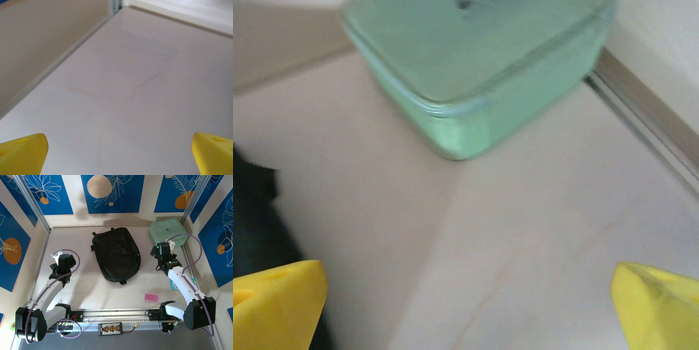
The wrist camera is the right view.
Sideways adjustment for the green case at (480, 66)?
Right: 1.2cm.
Along the approach direction, how far is the green case at (480, 66) past the fingertips?
21.2cm.
How far must the jaws travel forward to reach the level of the backpack at (249, 219)?
15.1cm.
What direction, left or right, puts the gripper in line with the backpack at (249, 219)?
Left.
